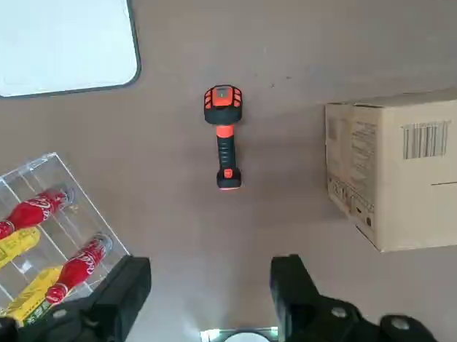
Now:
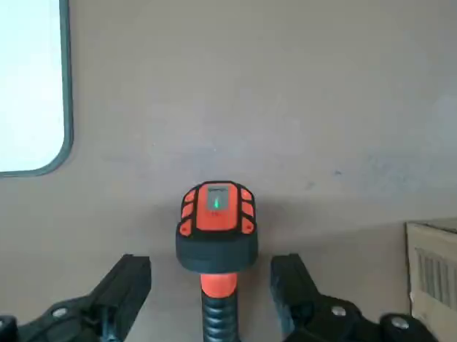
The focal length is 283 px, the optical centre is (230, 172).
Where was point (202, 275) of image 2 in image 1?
[217, 127]
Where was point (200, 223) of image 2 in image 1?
[214, 103]
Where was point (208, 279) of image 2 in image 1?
[220, 128]
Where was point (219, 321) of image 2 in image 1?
[225, 150]
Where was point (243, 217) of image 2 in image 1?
[235, 100]
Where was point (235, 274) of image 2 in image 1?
[231, 126]
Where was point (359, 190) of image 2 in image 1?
[299, 86]
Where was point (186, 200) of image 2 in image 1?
[206, 95]
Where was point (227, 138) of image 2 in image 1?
[225, 60]
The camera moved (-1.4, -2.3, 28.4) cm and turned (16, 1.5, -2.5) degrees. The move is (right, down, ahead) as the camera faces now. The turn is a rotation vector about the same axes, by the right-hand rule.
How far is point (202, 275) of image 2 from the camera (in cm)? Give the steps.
In image 1: (217, 127)
Lens distortion: small
Corrected for the turn = (217, 127) rotated by (-16, -1.5, 2.5) degrees = (210, 206)
Shift in y = 206 - 275 = -69 px
Pixels from centre = 206 - 172 = 34 px
Depth = (focal length * move down - pixels from centre * move ahead) / shift = (283 * (-2.3) - 34 * 28.4) / (-69) = (-650.9 - 965.6) / (-69) = -1616.5 / (-69) = 23.4 cm
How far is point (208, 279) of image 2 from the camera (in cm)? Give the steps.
In image 1: (220, 128)
Lens distortion: small
Corrected for the turn = (220, 128) rotated by (-16, -1.5, 2.5) degrees = (213, 207)
Shift in y = 207 - 279 = -72 px
Pixels from centre = 207 - 172 = 35 px
Depth = (focal length * move down - pixels from centre * move ahead) / shift = (283 * (-2.3) - 35 * 28.4) / (-72) = (-650.9 - 994) / (-72) = -1644.9 / (-72) = 22.8 cm
